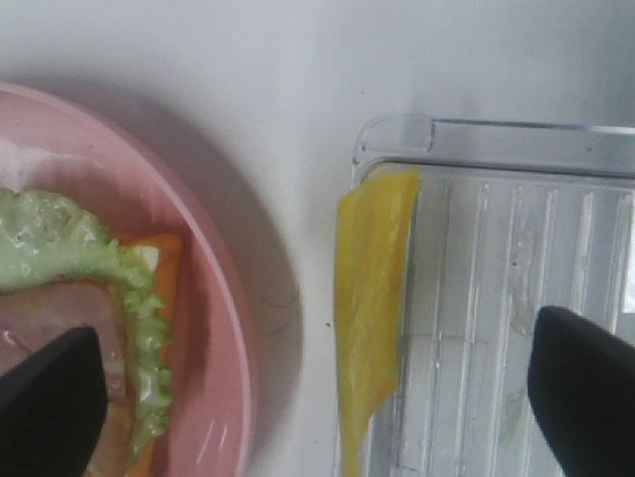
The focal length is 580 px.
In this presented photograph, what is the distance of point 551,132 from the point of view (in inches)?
7.44

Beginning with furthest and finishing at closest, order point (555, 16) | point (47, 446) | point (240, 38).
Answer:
1. point (240, 38)
2. point (555, 16)
3. point (47, 446)

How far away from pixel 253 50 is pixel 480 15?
79 millimetres

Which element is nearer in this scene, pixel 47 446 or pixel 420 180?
pixel 47 446

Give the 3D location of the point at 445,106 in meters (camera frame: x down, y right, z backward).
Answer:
(-0.045, 0.043, -0.194)

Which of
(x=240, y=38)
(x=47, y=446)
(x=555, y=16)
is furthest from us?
(x=240, y=38)

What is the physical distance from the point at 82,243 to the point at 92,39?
3.14 inches

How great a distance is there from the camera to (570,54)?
0.605 feet

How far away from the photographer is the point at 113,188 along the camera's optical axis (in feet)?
0.71

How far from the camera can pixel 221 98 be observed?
0.21 m

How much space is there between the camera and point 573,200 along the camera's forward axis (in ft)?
0.63

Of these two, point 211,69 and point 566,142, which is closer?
point 566,142

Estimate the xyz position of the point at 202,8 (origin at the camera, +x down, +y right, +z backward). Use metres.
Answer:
(-0.084, -0.042, -0.207)

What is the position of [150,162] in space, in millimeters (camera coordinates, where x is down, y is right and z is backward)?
(-25, -54, -186)

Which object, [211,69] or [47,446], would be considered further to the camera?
[211,69]

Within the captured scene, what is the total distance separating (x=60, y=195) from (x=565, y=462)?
0.17 meters

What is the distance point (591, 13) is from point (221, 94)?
0.414ft

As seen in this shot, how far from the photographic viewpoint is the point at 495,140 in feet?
0.63

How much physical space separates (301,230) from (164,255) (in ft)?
0.16

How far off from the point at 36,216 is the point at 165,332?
61mm

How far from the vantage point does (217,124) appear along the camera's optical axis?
0.21 m

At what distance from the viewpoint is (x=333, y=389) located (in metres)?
0.22

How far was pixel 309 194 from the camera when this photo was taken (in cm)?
20.9
